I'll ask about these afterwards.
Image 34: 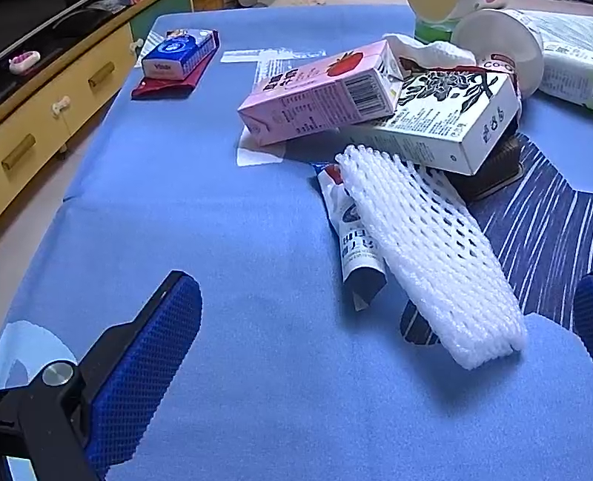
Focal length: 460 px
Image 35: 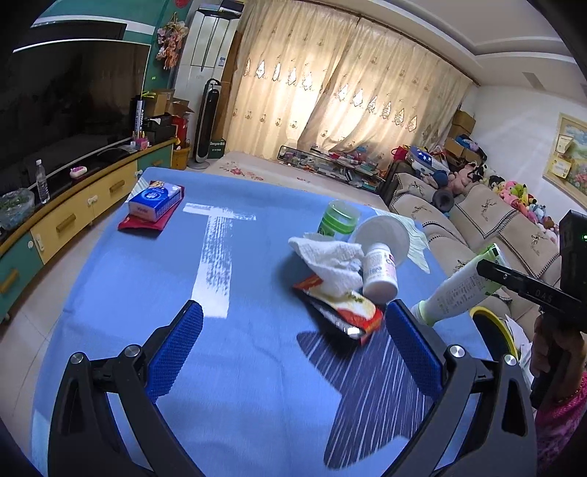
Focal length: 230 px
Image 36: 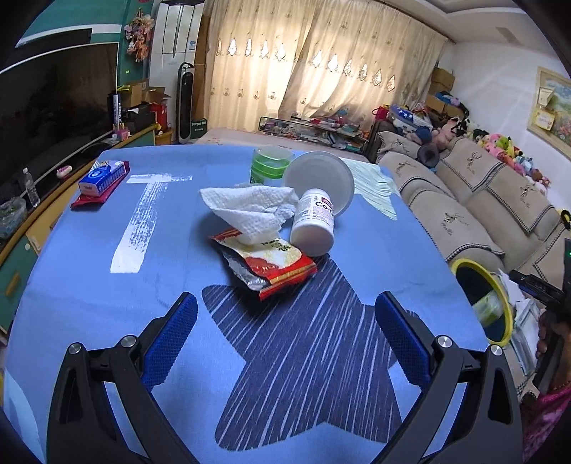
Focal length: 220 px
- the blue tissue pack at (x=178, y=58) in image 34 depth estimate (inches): 16.9
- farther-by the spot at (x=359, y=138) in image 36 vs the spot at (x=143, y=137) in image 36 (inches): 31.1
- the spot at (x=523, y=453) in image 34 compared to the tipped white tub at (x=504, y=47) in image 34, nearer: spot at (x=523, y=453) in image 34
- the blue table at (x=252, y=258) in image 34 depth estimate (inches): 11.6
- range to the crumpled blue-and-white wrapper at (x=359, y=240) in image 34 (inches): 9.9
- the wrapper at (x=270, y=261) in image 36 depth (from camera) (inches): 7.8
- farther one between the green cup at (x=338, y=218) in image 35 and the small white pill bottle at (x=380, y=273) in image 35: green cup
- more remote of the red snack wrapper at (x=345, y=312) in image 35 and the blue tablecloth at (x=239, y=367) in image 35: red snack wrapper
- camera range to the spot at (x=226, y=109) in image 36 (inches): 94.8
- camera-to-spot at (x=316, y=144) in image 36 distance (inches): 90.7
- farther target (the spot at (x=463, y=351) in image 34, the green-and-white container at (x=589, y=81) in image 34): green-and-white container at (x=589, y=81) in image 34
